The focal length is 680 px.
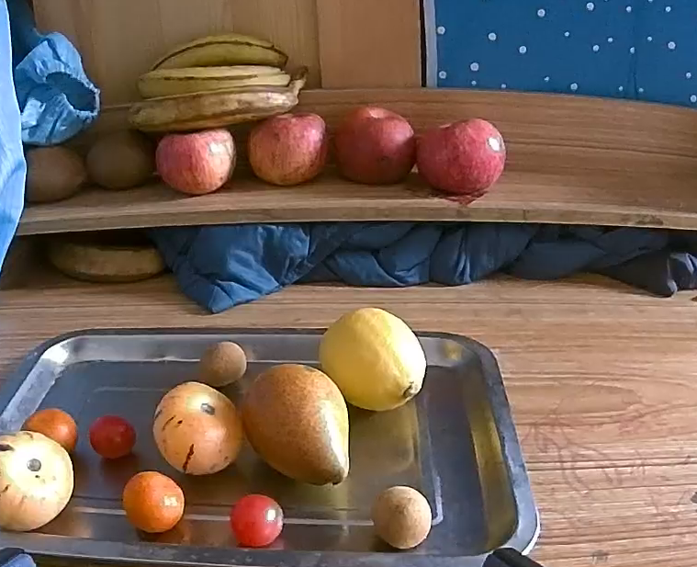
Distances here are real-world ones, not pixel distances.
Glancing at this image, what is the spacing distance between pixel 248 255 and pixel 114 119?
182 mm

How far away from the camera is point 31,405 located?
1.260ft

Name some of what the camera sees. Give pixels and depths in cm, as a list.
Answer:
- tabletop (664,471): 33.7 cm

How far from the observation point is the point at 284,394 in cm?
32.9

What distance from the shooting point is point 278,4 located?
22.14 inches

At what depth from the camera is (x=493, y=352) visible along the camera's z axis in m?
0.450

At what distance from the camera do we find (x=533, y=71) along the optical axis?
0.573 metres

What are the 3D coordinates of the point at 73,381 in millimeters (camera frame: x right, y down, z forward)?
(-176, 60, 413)

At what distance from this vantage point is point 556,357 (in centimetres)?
44.2

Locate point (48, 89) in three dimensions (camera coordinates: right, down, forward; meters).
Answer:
(-0.247, -0.173, 0.531)

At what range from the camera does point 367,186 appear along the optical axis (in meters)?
0.544

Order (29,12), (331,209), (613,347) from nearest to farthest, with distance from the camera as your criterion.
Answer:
(613,347) → (331,209) → (29,12)

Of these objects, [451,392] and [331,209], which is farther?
[331,209]

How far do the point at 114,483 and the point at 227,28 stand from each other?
40.8 cm

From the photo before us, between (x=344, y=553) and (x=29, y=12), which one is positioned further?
(x=29, y=12)

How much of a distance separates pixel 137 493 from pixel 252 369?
0.474 ft

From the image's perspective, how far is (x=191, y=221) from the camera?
1.706 ft

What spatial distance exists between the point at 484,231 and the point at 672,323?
161mm
